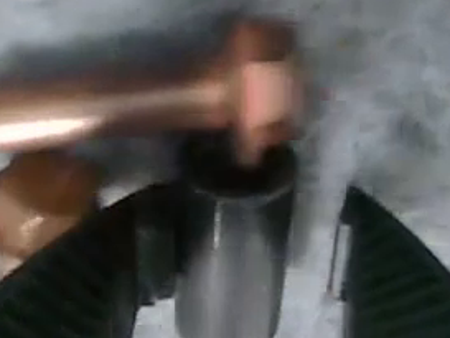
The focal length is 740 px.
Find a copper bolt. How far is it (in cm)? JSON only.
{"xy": [33, 201], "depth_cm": 10.6}
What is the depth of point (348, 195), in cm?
12.2
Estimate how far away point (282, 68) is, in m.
0.094
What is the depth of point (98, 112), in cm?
10.2
